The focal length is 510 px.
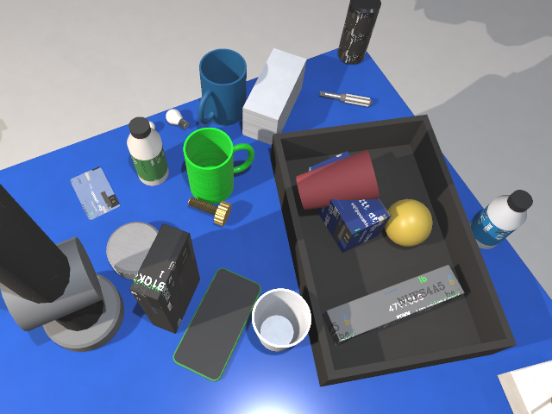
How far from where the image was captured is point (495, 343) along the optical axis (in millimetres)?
686

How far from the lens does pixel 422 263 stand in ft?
2.647

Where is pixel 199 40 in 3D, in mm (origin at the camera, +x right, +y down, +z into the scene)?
(-311, -674, 2049)

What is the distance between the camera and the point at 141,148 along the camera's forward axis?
74.5 centimetres

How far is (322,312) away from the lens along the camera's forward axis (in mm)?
761

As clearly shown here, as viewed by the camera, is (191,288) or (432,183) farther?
(432,183)

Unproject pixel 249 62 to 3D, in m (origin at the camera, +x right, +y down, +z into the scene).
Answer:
(-0.106, -0.576, 2.016)

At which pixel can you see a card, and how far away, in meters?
(95, 193), 0.824 meters

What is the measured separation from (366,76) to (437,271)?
407 mm

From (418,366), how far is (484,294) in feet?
0.457

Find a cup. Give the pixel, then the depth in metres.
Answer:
(281, 319), 0.751 metres

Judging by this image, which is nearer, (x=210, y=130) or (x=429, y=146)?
(x=210, y=130)

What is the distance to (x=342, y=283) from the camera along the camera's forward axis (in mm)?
783

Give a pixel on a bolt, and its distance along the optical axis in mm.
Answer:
(213, 210), 800 mm

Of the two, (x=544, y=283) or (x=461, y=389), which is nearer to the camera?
(x=461, y=389)

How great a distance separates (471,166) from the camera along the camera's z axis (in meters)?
1.868

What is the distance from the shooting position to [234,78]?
0.889 meters

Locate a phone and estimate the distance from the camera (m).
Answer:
[217,324], 0.737 m

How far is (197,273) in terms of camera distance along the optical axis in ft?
2.410

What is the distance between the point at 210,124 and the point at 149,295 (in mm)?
410

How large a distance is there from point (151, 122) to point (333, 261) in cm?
39.1
